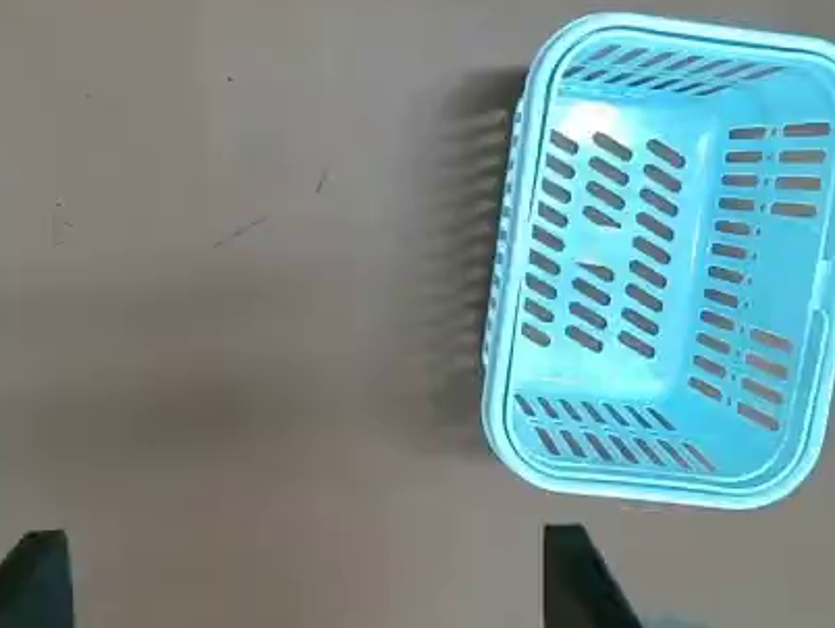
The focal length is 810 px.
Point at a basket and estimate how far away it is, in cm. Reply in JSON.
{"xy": [678, 279], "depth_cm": 60.2}
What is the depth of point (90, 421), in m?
0.606
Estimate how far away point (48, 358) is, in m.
0.600
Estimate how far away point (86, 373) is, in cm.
60.2
